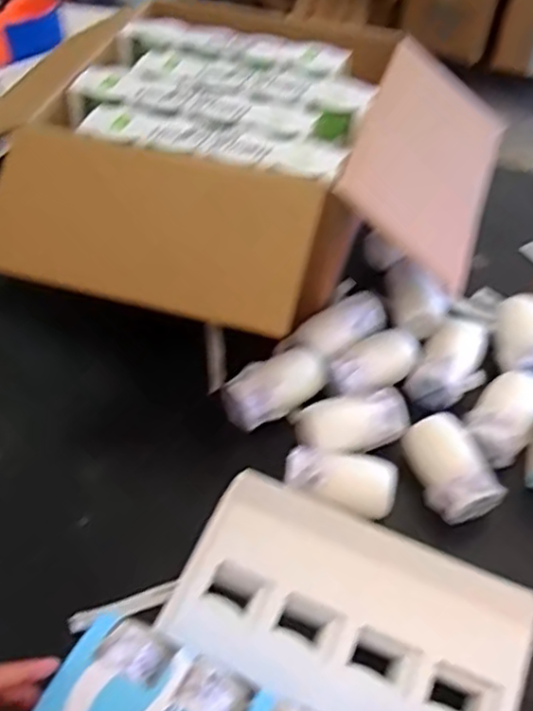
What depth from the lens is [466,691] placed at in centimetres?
49.6

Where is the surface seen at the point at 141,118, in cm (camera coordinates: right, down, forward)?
(-12.6, -23.9, 68.3)

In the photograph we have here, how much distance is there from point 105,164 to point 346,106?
26.1 cm

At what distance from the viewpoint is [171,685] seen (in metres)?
0.44

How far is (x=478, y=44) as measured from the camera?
228.8cm

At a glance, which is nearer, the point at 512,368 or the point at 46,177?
the point at 46,177

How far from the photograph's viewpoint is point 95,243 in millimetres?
616

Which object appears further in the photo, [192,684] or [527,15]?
[527,15]

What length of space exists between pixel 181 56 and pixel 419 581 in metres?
0.61

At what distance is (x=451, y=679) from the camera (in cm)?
49.8

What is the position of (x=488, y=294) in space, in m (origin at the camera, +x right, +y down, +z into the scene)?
(0.264, -0.072, 0.786)

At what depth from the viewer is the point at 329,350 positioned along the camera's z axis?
2.306ft

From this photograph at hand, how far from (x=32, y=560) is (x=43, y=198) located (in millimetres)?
327

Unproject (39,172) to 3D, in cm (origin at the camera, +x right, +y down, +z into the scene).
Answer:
(-20.5, -16.5, 60.8)

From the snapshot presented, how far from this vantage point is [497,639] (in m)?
0.51

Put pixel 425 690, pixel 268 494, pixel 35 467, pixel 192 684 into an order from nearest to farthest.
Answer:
1. pixel 192 684
2. pixel 425 690
3. pixel 268 494
4. pixel 35 467

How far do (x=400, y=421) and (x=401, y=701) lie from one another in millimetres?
249

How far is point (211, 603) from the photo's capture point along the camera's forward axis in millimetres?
540

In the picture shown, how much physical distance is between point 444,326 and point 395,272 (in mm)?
99

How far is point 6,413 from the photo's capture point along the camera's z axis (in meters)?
0.69

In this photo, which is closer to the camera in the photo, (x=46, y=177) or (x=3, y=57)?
(x=46, y=177)

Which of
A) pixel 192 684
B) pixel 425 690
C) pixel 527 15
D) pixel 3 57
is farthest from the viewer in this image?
pixel 527 15

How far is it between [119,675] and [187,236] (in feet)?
1.21
